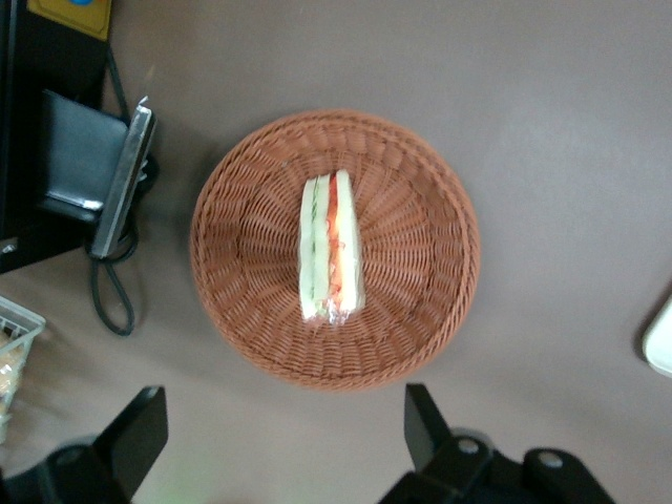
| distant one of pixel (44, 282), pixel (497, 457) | pixel (44, 282) |
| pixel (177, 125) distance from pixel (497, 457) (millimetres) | 442 |
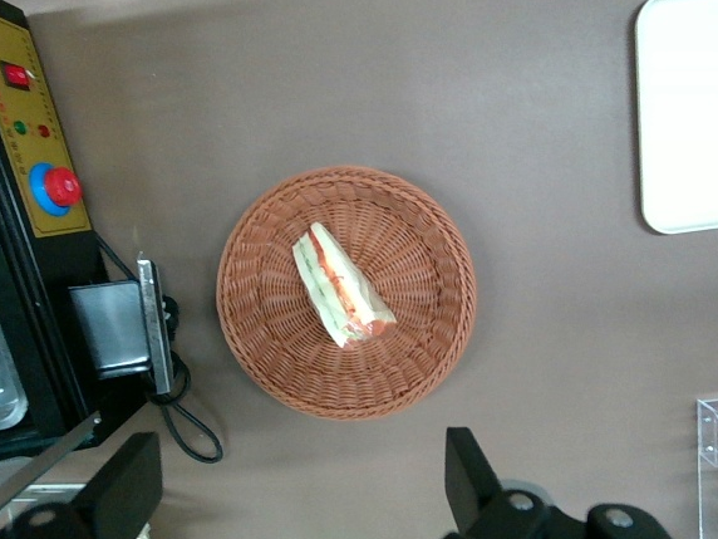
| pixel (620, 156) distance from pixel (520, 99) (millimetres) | 135 |
